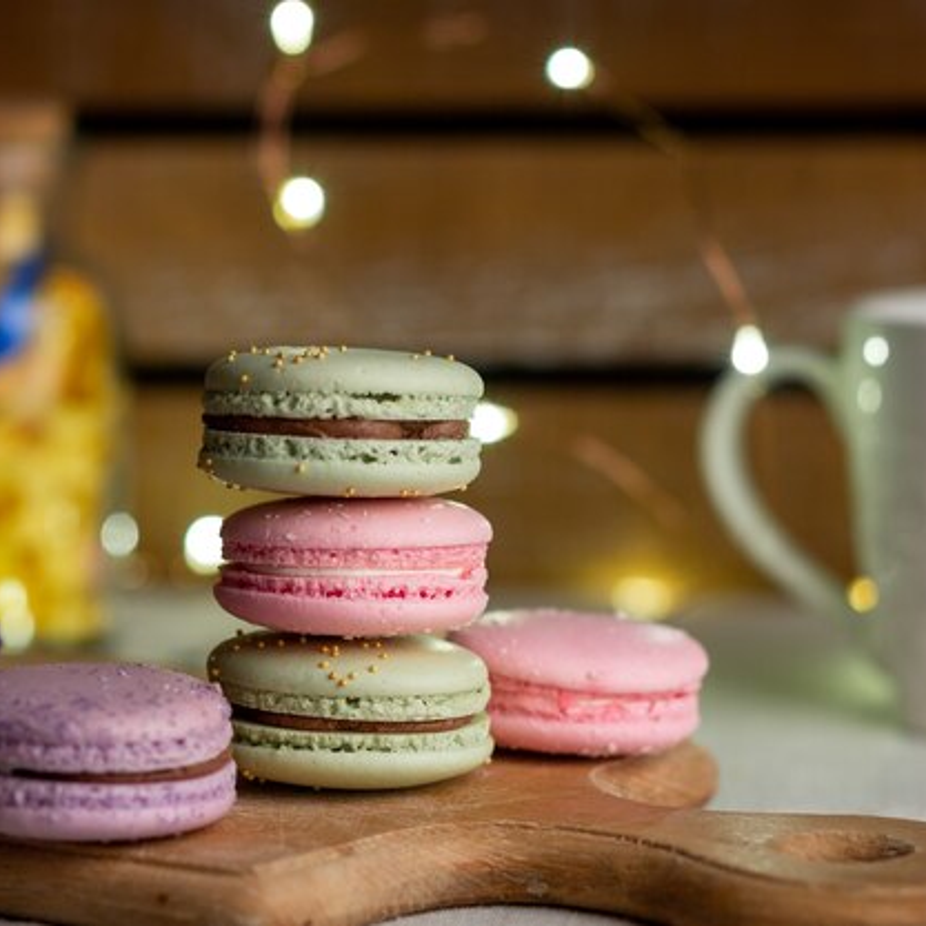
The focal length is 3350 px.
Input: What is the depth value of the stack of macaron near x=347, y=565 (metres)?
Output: About 0.567 m.
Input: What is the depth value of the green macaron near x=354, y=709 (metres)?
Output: About 0.566 m.
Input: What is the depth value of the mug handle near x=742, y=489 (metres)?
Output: About 0.742 m.
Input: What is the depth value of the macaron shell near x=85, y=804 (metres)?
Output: About 0.526 m.
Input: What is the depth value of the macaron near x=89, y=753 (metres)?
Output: About 0.525 m.
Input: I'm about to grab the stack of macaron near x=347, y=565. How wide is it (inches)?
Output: About 1.8 in.
